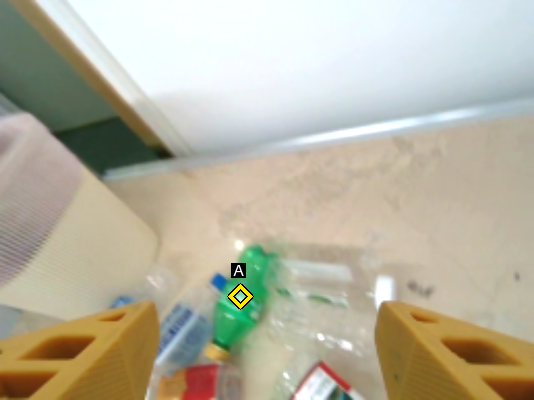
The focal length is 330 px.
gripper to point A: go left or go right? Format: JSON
{"answer": "left"}
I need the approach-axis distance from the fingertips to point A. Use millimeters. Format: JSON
{"answer_mm": 258}
